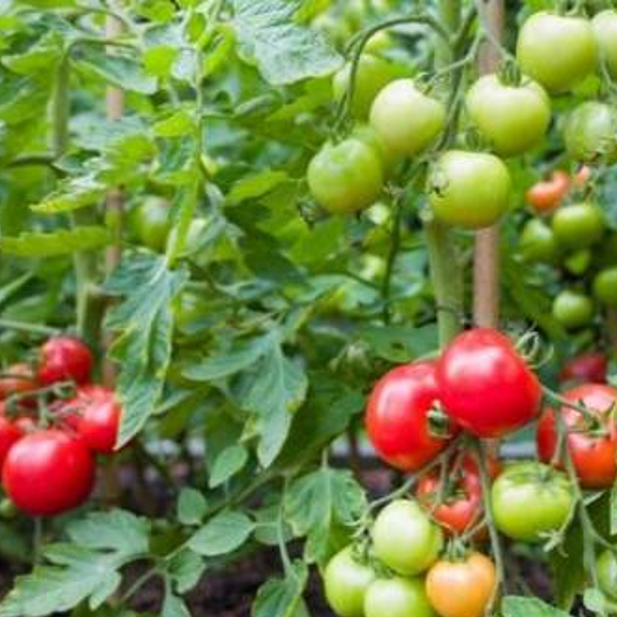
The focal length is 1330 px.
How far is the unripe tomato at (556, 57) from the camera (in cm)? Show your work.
Opposite edges: (515, 52), (596, 52)
Real span ~ 7.1 cm
Span in pixels = 596 - 515 = 81 px
Distance = focal length * real span / span in pixels = 1330 * 7.1 / 81 = 116.6 cm
